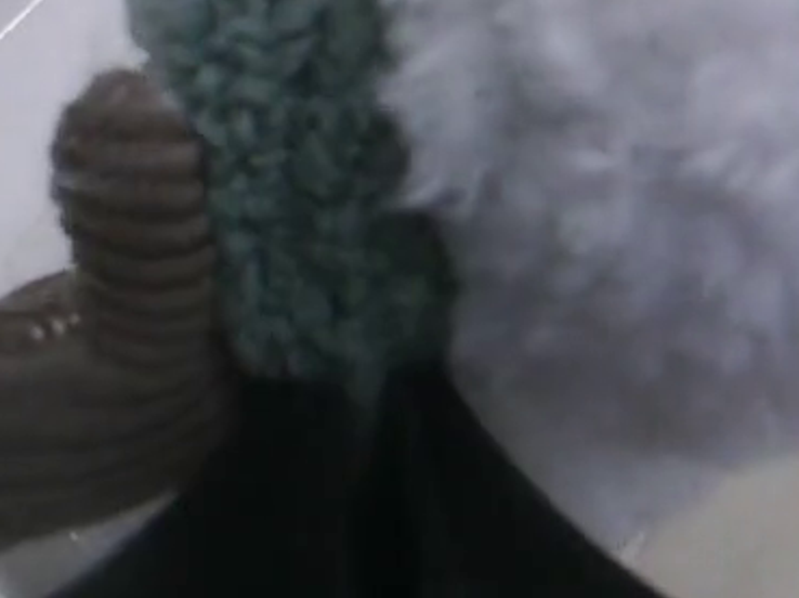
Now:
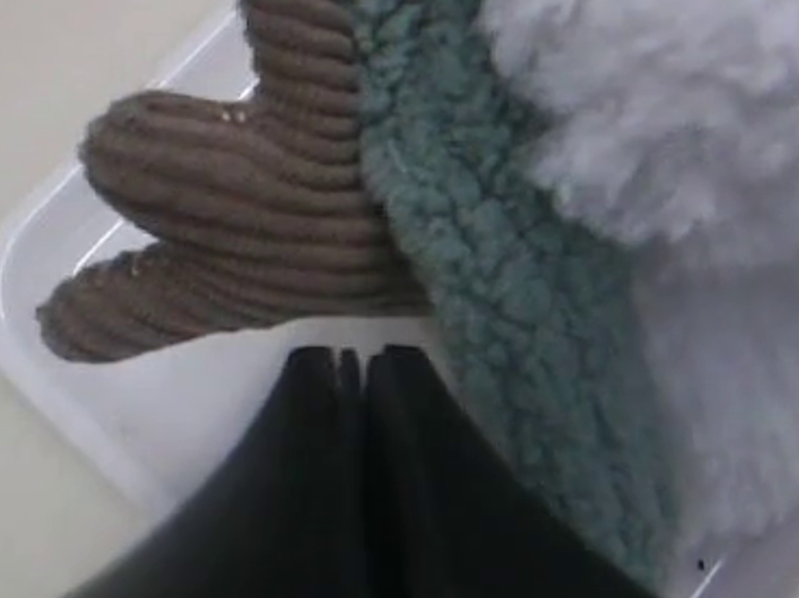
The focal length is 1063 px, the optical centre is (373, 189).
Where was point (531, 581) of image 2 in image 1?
on the gripper
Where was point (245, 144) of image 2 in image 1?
moved
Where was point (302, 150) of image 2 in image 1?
moved
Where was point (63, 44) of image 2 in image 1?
out of view
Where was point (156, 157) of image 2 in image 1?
moved
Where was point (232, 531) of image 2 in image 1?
on the gripper
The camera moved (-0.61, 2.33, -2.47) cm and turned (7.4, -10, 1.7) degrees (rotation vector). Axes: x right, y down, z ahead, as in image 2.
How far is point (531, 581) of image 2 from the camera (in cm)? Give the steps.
Match in image 1: it moves with the camera, so can't triangulate
Depth by eye ≈ 7.2 cm
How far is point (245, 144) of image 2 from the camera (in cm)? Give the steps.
Match in image 1: it moved, so can't triangulate
Depth by eye ≈ 12.7 cm
